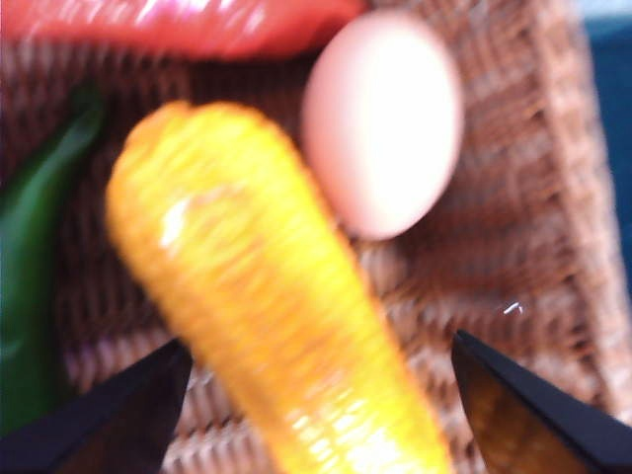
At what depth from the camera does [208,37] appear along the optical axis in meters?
0.121

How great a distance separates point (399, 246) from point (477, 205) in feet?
0.114

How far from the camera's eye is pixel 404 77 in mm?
116

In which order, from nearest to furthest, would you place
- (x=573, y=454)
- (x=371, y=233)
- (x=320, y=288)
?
(x=573, y=454), (x=320, y=288), (x=371, y=233)

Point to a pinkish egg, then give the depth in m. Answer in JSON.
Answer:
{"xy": [383, 124], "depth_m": 0.119}

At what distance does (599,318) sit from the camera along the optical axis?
0.401 ft

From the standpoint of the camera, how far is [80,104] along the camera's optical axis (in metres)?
0.124

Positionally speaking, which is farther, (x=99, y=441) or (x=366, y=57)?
(x=366, y=57)

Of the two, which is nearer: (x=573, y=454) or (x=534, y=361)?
(x=573, y=454)

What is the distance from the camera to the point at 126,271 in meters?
0.139

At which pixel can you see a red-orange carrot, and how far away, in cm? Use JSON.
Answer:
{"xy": [187, 25], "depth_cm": 11.6}

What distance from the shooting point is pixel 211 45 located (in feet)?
0.401

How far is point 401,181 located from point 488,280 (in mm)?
48

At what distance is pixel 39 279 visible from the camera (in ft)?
0.377

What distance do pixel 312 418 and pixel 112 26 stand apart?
10.5 cm

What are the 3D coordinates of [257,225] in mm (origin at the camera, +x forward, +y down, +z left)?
(101, -3, 15)

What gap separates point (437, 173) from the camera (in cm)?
12.5

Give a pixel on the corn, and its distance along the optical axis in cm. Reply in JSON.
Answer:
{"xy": [266, 327], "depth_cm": 10.3}

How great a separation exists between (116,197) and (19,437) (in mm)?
49

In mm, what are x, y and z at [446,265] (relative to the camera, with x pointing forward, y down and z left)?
(156, 10, -43)
